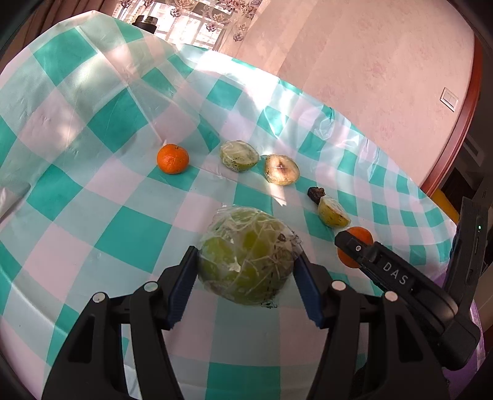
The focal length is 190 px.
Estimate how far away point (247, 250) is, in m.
0.091
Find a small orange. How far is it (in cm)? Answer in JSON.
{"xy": [173, 158], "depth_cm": 21.3}
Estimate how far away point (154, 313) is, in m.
0.061
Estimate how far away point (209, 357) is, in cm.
9.6
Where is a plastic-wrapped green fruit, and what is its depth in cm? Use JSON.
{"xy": [249, 250], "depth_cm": 9.1}
